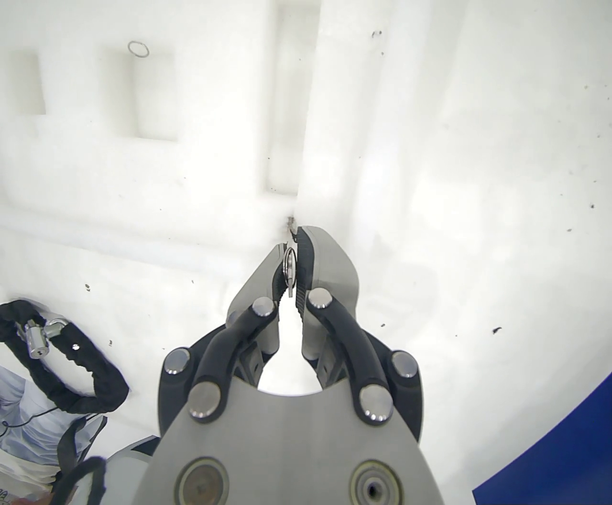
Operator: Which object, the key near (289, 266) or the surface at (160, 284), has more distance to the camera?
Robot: the surface at (160, 284)
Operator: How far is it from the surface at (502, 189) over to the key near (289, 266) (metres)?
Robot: roughly 0.147m
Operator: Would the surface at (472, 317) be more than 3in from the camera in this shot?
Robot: yes
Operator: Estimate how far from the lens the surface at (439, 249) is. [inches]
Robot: roughly 6.4in
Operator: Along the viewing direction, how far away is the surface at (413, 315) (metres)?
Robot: roughly 0.187m
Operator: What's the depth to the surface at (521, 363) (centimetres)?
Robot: roughly 18.8cm
